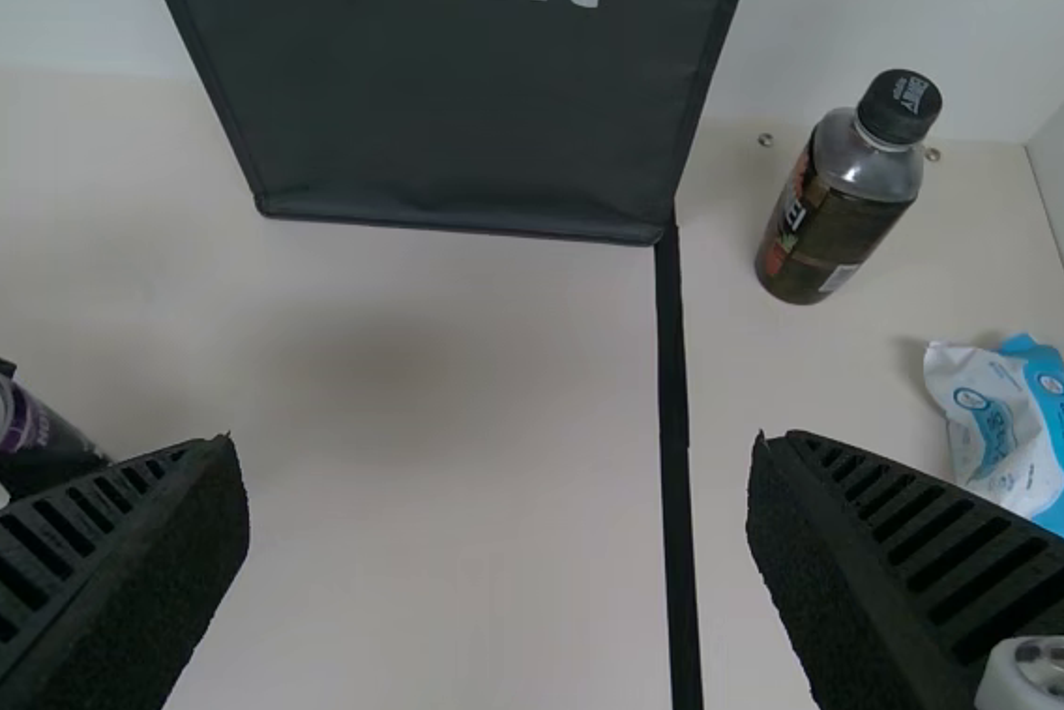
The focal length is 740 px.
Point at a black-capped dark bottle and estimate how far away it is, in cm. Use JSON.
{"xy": [855, 182], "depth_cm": 41.8}
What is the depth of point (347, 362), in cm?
48.2
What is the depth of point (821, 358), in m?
0.510
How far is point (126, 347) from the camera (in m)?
0.476
